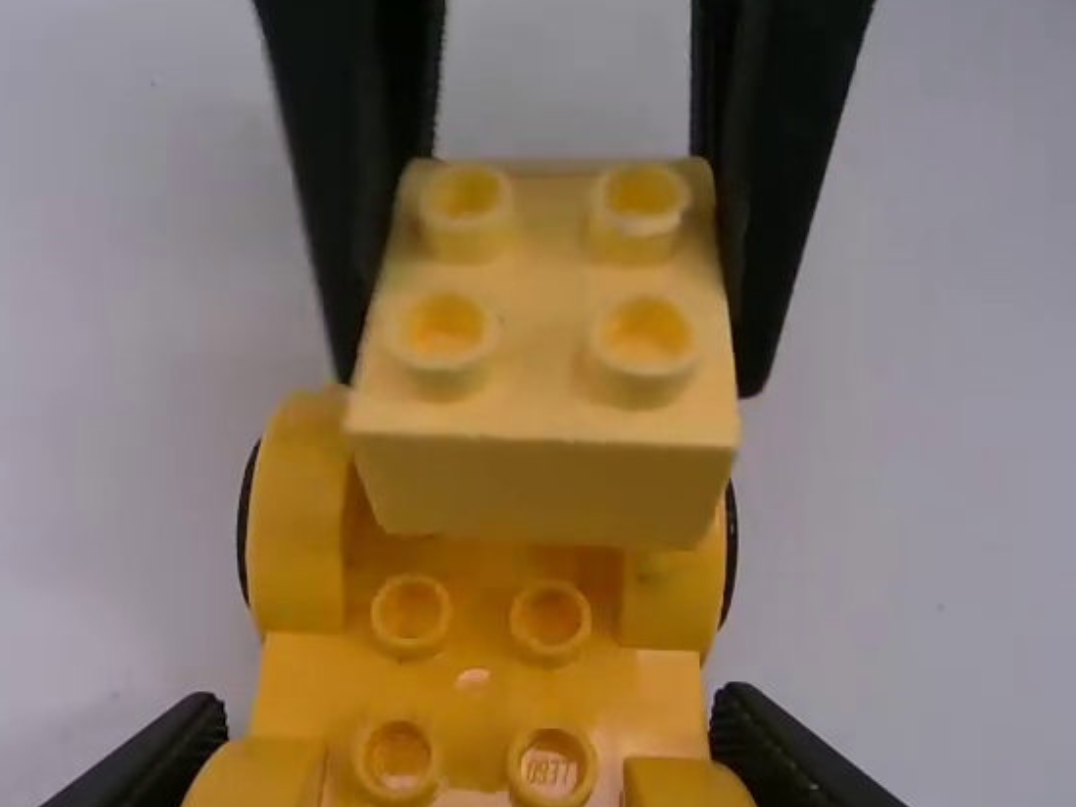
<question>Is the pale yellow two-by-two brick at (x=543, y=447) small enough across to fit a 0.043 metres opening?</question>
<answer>Yes</answer>
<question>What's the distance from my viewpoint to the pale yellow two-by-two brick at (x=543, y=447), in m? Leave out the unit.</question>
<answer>0.062</answer>
